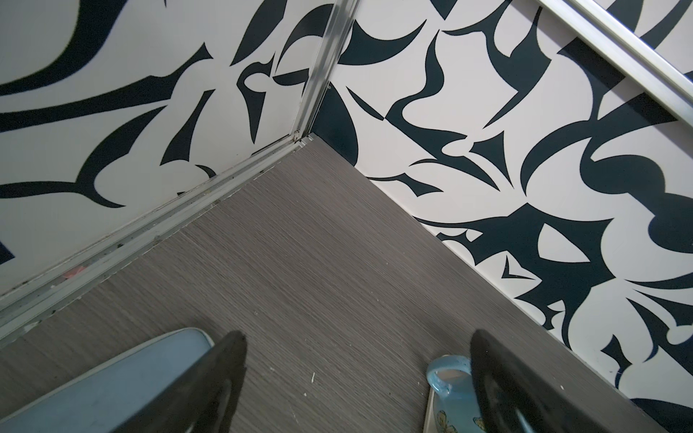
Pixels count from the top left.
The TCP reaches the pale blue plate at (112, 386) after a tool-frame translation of 19.3 cm left, 11.9 cm down and 5.4 cm forward.
